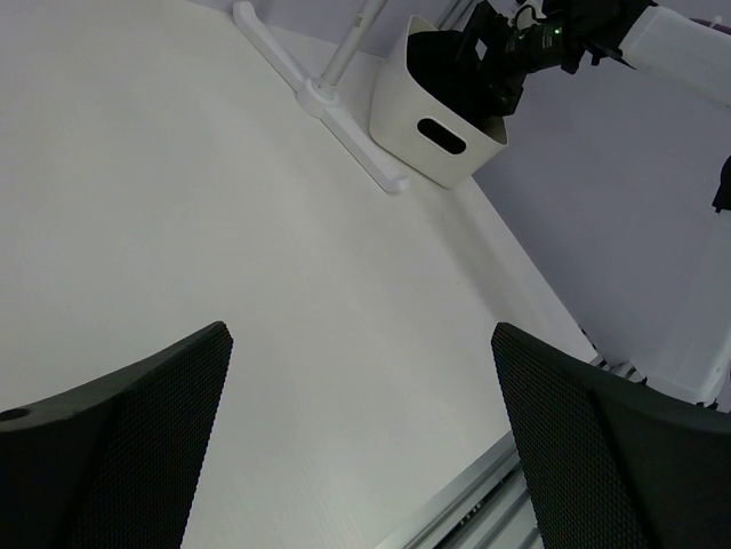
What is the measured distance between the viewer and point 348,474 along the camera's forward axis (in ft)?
1.201

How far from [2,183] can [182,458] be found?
34.3 centimetres

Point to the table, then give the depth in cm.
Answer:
(287, 172), 53.4 cm

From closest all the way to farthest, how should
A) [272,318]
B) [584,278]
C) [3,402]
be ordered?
[3,402], [272,318], [584,278]

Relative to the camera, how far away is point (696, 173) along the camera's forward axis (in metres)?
0.673

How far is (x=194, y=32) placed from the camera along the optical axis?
1.918 ft

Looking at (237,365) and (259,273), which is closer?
(237,365)

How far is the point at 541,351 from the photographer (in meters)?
0.113

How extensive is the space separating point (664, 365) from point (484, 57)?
46.2 cm

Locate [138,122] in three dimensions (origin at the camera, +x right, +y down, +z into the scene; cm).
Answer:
(-23.0, -15.6, 44.4)

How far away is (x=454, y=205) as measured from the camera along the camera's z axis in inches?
28.68

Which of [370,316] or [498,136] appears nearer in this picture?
[370,316]

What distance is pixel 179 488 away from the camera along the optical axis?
109 millimetres

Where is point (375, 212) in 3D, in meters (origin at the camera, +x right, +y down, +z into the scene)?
(0.010, -0.088, 0.589)

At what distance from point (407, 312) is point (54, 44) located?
1.499ft

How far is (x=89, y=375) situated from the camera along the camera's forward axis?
0.979 ft

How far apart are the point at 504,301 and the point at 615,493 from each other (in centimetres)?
59.5

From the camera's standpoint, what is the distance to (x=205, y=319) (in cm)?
36.8
